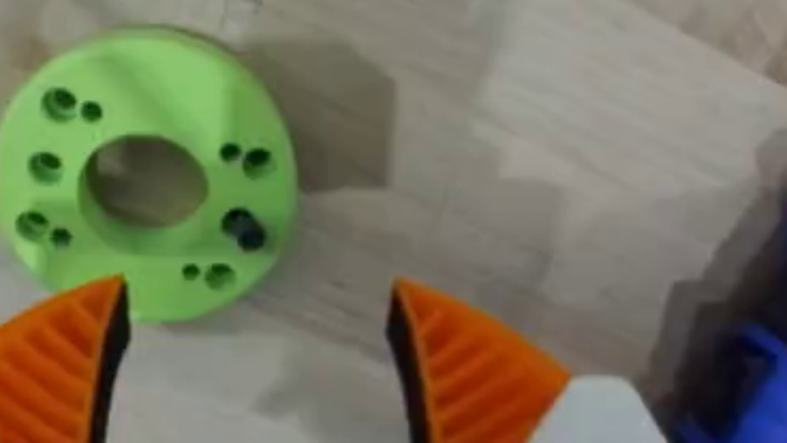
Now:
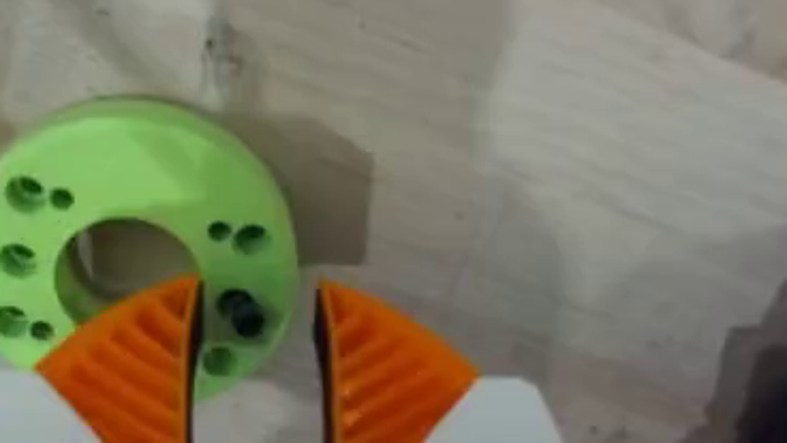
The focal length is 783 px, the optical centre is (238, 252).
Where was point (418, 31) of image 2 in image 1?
out of view
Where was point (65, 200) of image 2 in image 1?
[94, 113]
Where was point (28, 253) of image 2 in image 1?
[56, 162]
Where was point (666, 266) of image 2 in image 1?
[621, 219]
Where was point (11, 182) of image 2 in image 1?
[47, 94]
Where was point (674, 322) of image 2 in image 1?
[626, 273]
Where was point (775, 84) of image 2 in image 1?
[721, 57]
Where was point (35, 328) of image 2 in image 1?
[54, 234]
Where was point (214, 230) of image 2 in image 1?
[226, 151]
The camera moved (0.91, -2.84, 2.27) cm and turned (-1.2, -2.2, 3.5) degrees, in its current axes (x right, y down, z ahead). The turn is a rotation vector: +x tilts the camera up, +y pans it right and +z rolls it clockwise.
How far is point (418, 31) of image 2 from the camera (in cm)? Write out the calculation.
In image 1: out of view, so can't triangulate
Depth ≈ 19.6 cm
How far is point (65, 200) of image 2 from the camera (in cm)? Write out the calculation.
In image 1: (94, 113)
Lens distortion: small
With the camera's turn undone = (94, 113) rotated by (1.2, 2.2, -3.5) degrees = (116, 105)
Shift in y = 105 − 200 = -95 px
Pixels from centre = 105 − 252 = -147 px
Depth = (focal length × move down − pixels from centre × move ahead) / shift = (783 × (-2.84) − (-147) × 2.27) / (-95) = (-2223.72 − (-333.69)) / (-95) = -1890.03 / (-95) = 19.9 cm
